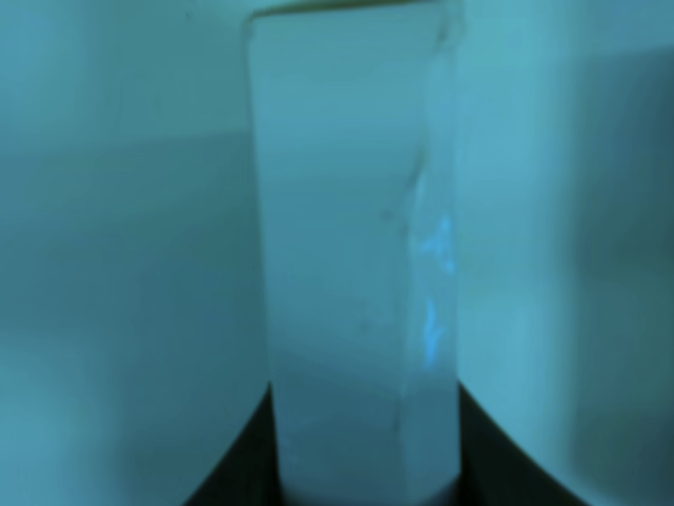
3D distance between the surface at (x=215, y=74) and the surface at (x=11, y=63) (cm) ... 5.3
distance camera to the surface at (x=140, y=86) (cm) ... 16.9
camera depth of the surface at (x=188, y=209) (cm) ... 17.2
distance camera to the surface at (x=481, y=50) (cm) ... 16.9
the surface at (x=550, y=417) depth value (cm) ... 17.8
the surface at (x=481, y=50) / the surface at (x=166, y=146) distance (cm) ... 8.7
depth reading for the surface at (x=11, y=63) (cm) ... 16.9
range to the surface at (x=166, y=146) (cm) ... 17.1
